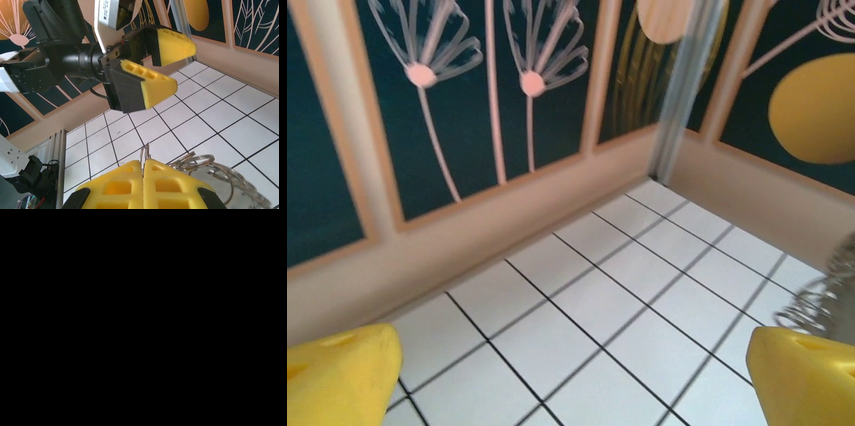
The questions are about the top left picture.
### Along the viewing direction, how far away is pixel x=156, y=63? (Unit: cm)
roughly 28.5 centimeters

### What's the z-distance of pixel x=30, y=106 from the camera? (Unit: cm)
roughly 74.2 centimeters

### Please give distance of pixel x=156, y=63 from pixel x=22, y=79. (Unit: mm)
roughly 214 millimeters

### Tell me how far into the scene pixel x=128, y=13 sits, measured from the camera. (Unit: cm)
roughly 20.7 centimeters

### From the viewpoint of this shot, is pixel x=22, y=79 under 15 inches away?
yes

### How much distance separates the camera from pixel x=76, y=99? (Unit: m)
roughly 0.792 meters

